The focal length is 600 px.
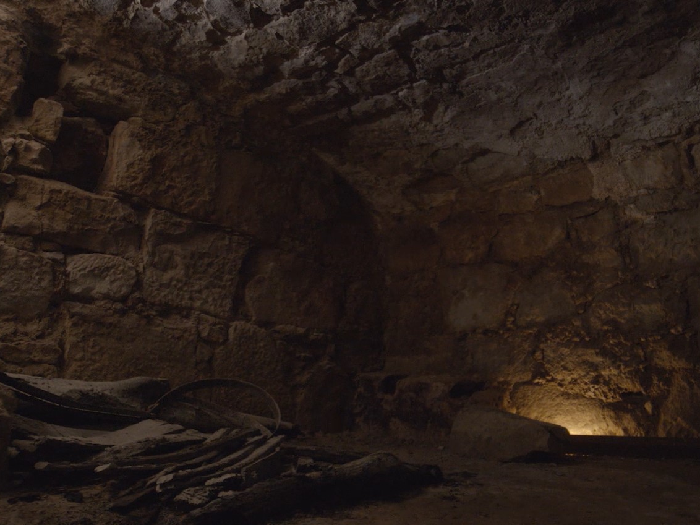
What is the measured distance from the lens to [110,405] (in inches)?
81.4

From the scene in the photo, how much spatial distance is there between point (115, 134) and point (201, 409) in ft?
4.49

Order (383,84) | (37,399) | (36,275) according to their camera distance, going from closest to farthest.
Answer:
(37,399) → (36,275) → (383,84)

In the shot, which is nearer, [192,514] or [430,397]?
[192,514]

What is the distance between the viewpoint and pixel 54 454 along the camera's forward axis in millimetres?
1680

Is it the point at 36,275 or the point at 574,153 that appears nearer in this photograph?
the point at 36,275

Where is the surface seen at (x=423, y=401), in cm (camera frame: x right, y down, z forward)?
(40, 77, 335)

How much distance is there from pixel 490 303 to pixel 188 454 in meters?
2.15

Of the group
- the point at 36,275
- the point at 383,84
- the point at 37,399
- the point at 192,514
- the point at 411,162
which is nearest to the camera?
the point at 192,514

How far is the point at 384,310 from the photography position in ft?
12.6

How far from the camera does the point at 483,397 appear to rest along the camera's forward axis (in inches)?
128

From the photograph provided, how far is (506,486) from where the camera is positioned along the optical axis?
2109 mm

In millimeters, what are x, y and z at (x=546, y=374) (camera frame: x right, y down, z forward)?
(1026, 584, 3180)

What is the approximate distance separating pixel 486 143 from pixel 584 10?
0.97 m

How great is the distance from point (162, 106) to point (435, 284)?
6.15 ft

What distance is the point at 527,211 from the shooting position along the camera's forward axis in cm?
345

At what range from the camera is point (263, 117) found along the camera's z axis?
3251 millimetres

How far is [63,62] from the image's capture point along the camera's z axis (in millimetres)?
2672

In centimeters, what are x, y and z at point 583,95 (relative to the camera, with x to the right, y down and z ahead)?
(109, -78, 285)

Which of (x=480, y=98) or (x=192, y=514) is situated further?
(x=480, y=98)

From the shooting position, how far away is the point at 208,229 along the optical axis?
3.03m

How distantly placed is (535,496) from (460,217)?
202 cm

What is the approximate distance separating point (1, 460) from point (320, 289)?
2.13 m
